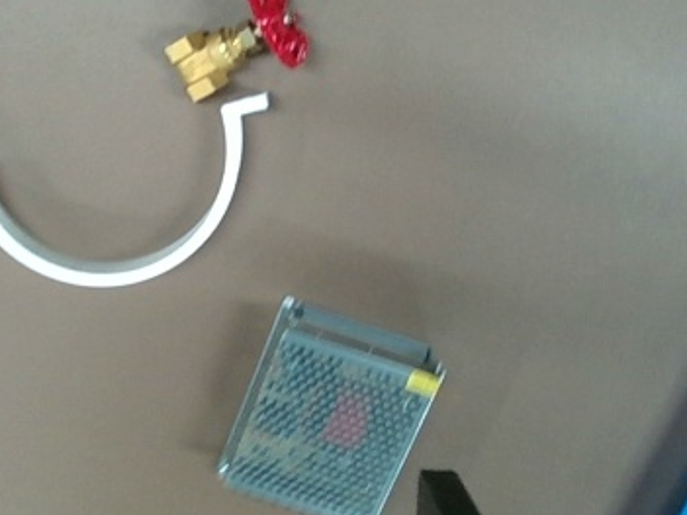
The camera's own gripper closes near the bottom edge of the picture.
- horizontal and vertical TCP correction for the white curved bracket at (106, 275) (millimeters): 70 left, 7 up
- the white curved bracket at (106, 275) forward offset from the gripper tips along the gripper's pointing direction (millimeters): 285
